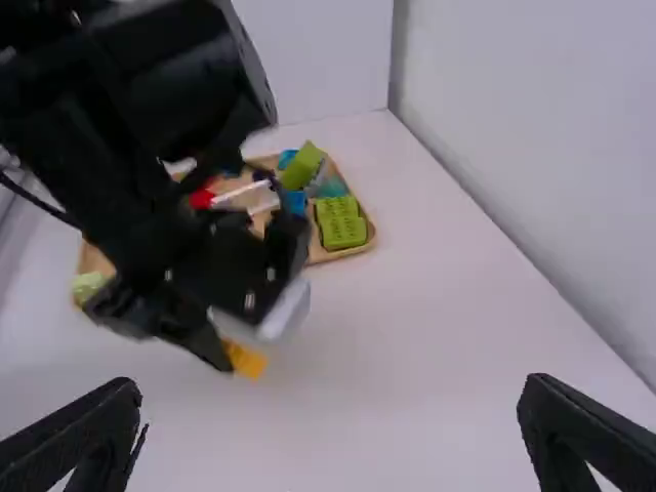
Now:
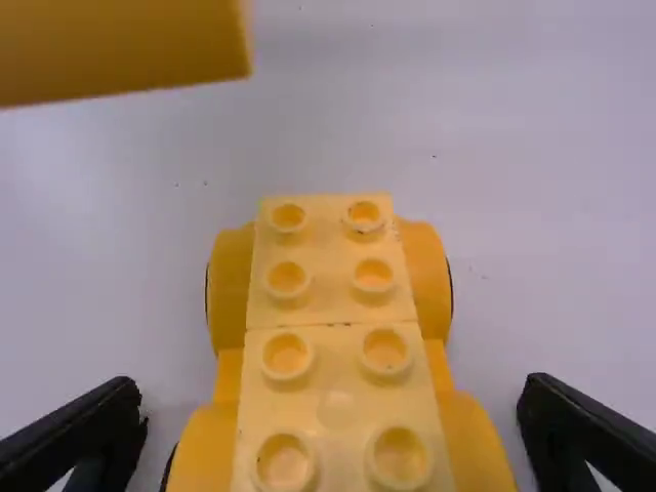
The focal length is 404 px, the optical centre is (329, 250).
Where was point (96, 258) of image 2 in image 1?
out of view
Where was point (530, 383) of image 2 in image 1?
on the gripper
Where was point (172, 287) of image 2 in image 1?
out of view
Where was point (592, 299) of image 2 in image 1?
out of view
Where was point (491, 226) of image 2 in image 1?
out of view
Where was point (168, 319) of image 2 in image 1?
out of view
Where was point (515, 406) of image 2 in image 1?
on the gripper
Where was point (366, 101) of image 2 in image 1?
[256, 435]
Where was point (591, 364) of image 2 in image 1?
out of view
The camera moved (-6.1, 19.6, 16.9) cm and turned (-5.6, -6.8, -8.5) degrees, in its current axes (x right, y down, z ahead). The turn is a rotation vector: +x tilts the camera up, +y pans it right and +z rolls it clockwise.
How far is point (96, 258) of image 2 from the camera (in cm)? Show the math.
Match in image 1: out of view, so can't triangulate
Estimated depth ~ 13.8 cm
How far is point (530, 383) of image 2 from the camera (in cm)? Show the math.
Match in image 1: it moves with the camera, so can't triangulate
Estimated depth ~ 9.1 cm
